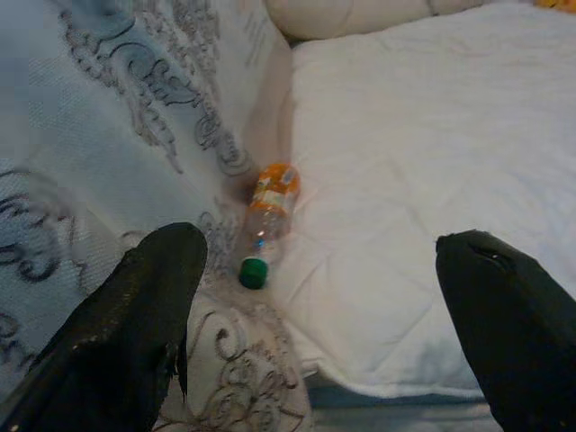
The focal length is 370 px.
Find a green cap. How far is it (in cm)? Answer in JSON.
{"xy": [255, 269], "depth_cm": 38.7}
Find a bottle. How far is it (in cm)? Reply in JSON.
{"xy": [268, 213], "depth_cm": 43.8}
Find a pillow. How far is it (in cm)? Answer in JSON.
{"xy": [353, 13], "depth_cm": 109.9}
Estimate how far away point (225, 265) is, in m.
0.341
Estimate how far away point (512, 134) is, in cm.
53.6
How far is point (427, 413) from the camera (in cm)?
35.4
